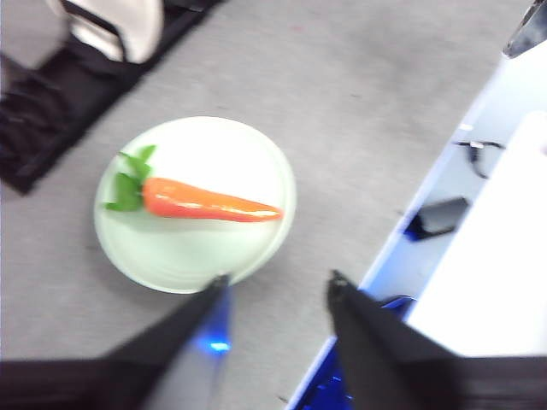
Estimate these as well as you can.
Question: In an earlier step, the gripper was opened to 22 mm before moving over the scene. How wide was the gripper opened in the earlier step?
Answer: 22 mm

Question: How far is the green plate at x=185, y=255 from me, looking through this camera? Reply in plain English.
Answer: Relative to the camera, the green plate at x=185, y=255 sits at a depth of 16 inches.

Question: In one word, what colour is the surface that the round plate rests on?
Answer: Grey

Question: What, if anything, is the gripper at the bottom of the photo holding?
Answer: Nothing

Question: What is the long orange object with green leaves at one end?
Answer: It is a carrot.

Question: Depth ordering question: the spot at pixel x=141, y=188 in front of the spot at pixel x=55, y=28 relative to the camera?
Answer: yes

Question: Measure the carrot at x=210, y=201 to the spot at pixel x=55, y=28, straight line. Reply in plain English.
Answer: The spot at pixel x=55, y=28 lies at a distance from the carrot at x=210, y=201 of about 14 inches.

